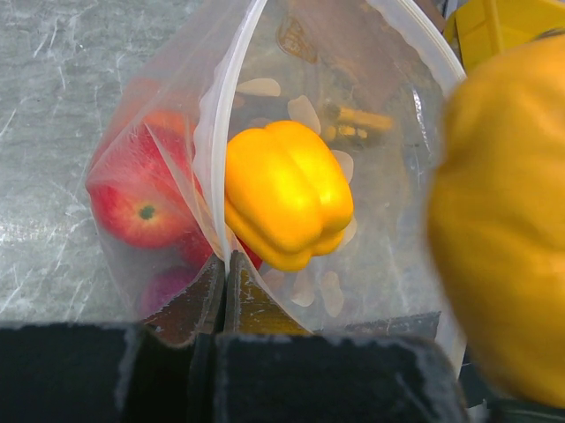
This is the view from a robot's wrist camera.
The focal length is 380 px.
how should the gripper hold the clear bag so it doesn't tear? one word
Gently

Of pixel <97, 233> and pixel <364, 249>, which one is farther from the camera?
pixel <364, 249>

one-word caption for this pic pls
Produce

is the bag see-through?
Yes, you can see the contents through the bag.

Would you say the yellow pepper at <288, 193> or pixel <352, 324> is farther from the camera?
pixel <352, 324>

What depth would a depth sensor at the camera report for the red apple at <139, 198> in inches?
~8.2 in

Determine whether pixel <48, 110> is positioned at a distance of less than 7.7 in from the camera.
nope

